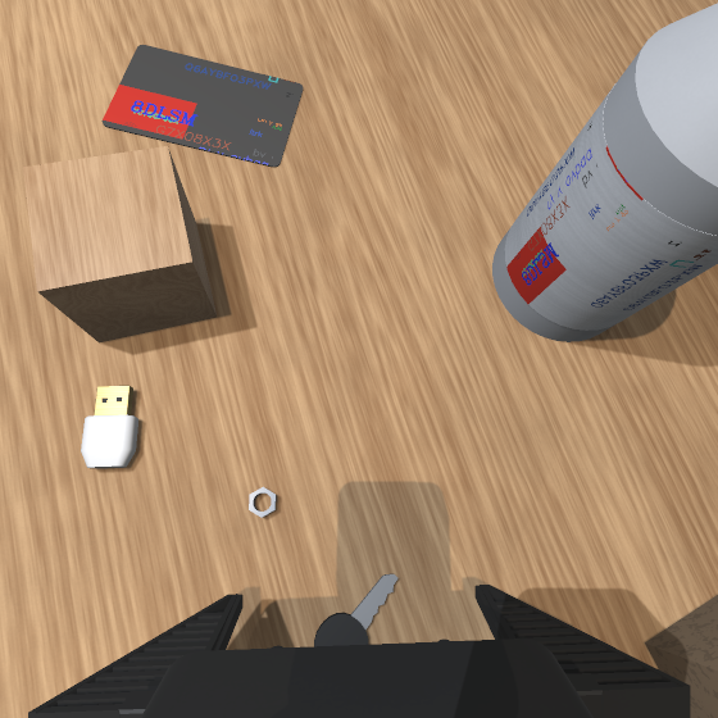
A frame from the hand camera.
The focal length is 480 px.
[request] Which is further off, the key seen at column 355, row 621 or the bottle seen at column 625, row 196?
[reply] key
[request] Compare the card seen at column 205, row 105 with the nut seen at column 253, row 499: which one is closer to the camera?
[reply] nut
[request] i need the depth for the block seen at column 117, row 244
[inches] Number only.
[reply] 6.2
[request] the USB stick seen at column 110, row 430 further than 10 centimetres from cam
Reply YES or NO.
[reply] YES
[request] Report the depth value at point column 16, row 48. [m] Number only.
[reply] 0.234
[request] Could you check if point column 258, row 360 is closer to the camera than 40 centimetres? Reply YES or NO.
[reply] YES
